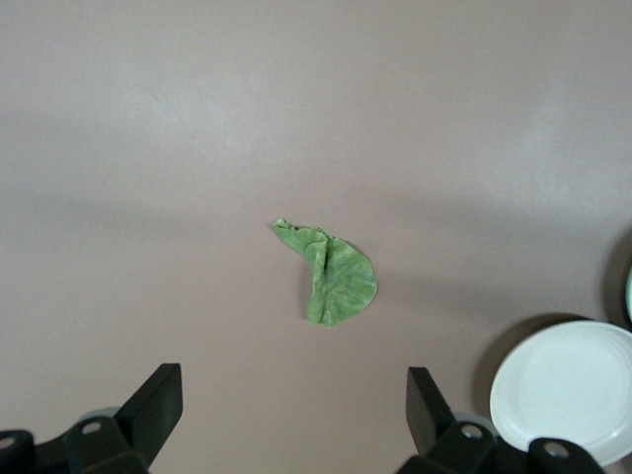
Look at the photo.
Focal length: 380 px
Q: From this vantage point, how far off is the lettuce at column 335, row 276 in metres? Just the number.
A: 0.455
Q: Give the depth of the spot at pixel column 356, row 242 relative to the camera. Report lengths in metres. Just the number.
A: 0.456
Q: Where along the depth axis is the spot at pixel column 1, row 133, counting from the camera in metres? Just the number.
A: 0.452
Q: How far is the spot at pixel column 416, row 68 from the lettuce at column 335, row 276 in metres? Just the number.
A: 0.248
